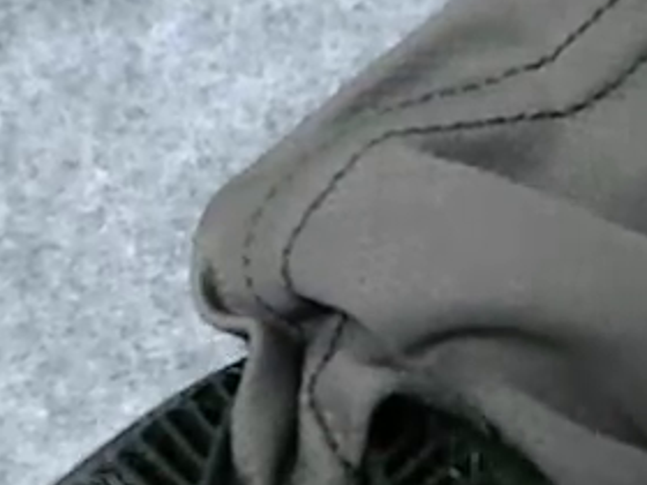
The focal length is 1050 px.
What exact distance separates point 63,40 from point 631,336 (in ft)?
0.209

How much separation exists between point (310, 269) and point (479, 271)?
17 millimetres

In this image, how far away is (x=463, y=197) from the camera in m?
0.105

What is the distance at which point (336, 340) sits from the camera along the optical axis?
10.9 centimetres

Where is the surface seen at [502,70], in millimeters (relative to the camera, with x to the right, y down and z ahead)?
(18, -17, 105)

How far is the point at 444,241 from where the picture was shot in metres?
0.104

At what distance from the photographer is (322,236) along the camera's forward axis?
106 mm

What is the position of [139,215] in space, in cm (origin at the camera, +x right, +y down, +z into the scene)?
(-1.9, -0.3, 10.9)

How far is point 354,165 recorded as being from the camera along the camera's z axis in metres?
0.107

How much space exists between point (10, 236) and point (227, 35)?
0.031m

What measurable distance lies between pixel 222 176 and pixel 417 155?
0.020 m

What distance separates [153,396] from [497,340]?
37 mm

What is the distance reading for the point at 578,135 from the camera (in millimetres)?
105

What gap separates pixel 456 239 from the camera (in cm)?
10.4

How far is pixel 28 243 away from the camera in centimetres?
11.0

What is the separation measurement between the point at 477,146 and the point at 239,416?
36 mm

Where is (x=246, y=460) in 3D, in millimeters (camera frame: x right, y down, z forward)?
(-8, 22, 106)

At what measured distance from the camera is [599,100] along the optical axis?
10.4 centimetres
